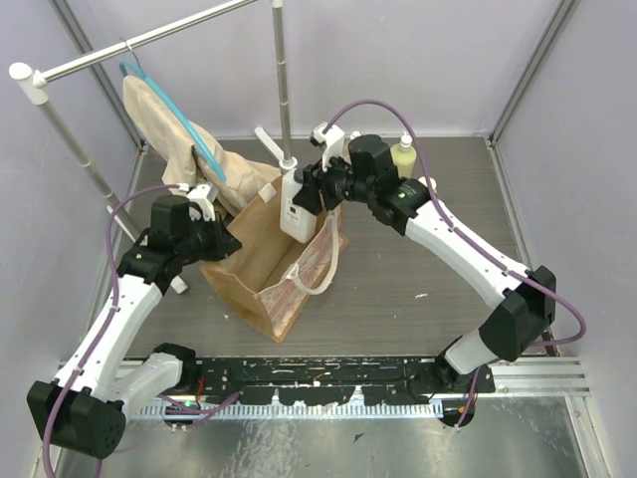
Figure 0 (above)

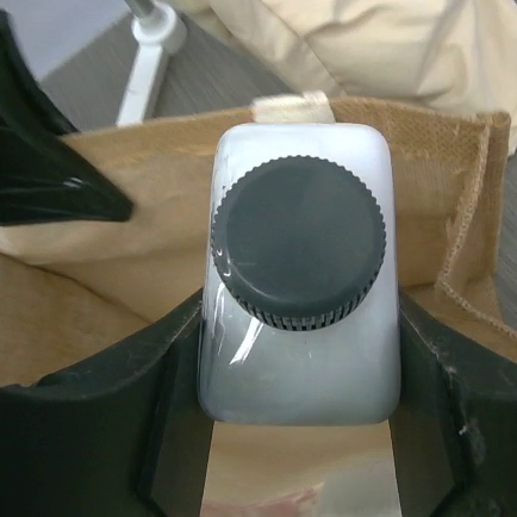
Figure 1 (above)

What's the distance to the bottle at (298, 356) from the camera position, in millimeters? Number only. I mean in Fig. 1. 103
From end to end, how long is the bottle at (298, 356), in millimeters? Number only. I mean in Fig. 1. 71
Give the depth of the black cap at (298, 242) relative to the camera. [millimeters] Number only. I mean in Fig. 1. 93
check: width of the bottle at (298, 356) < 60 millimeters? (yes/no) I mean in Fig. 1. yes
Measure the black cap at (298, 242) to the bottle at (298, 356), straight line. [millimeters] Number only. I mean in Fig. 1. 27
